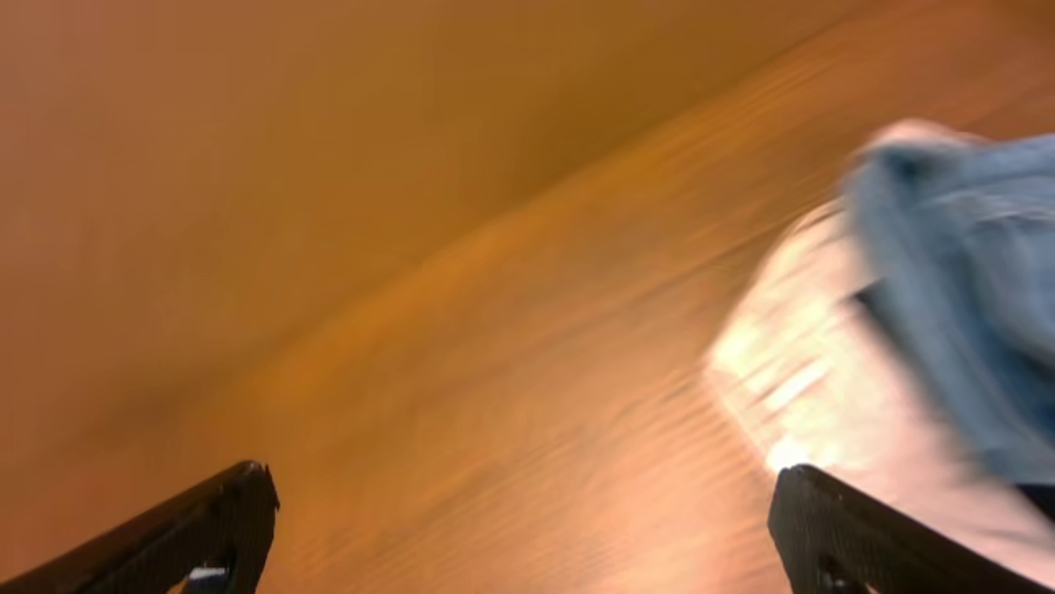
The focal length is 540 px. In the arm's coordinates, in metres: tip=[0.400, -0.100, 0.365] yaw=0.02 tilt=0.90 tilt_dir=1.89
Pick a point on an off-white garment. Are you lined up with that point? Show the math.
Off-white garment: at (811, 381)
Where the gripper would land if it went straight down: (691, 522)
Gap right in the image ≈ 0.096 m
Gap up in the image ≈ 0.089 m
Image right, in the arm's axes = (cos(yaw), sin(yaw)) = (cos(0.02), sin(0.02)) = (1.000, 0.020)
Image up, in the arm's axes = (-sin(yaw), cos(yaw)) = (-0.020, 1.000)
Move = gap right × image right + gap up × image up = 0.096 × (1.000, 0.020) + 0.089 × (-0.020, 1.000) = (0.094, 0.091) m
New position = tip + move = (0.400, -0.100) + (0.094, 0.091) = (0.494, -0.009) m
Distance to move = √(0.094² + 0.091²) = 0.131 m
Lined up (within 0.02 m)? 0.131 ≥ 0.02, so no
